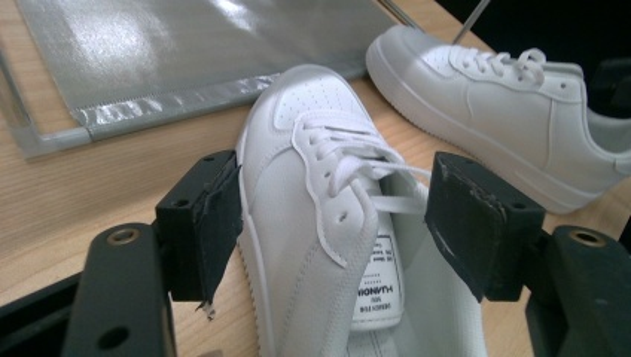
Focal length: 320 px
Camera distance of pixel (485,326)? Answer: About 9.3in.
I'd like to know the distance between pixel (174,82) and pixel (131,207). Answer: About 4.7in.
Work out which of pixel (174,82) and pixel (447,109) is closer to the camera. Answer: Pixel (174,82).
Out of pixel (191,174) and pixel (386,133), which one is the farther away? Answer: Pixel (386,133).
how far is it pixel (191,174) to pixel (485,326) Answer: About 9.6in.
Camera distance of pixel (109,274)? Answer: About 2.4in.
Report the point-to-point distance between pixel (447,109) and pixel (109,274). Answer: About 12.7in.
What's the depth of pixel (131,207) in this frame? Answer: About 7.8in.
